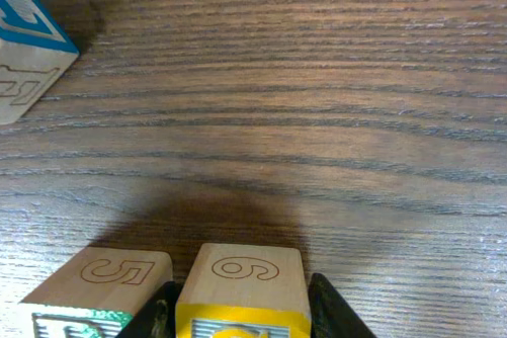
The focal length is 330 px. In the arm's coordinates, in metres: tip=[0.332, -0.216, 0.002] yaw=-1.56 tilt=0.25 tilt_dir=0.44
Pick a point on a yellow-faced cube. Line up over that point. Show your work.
Yellow-faced cube: at (242, 305)
Going straight down, the gripper lands at: (232, 298)
Error right in the picture ≈ 0.004 m
Error up in the picture ≈ 0.012 m (as if seen from straight overhead; perspective puts the point's pixel below the landing spot)
Picture right, in the arm's axes = (cos(yaw), sin(yaw)) = (cos(-1.56), sin(-1.56)) = (0.011, -1.000)
Picture up, in the arm's axes = (-sin(yaw), cos(yaw)) = (1.000, 0.011)
Move = error right × picture right + error up × picture up = 0.004 × (0.011, -1.000) + 0.012 × (1.000, 0.011) = (0.012, -0.004) m
Target = tip + move = (0.332, -0.216) + (0.012, -0.004) = (0.344, -0.220) m
Length of the move = √(0.012² + (-0.004)²) = 0.013 m
Lined up before the move (within 0.02 m)? 0.013 < 0.02, so yes
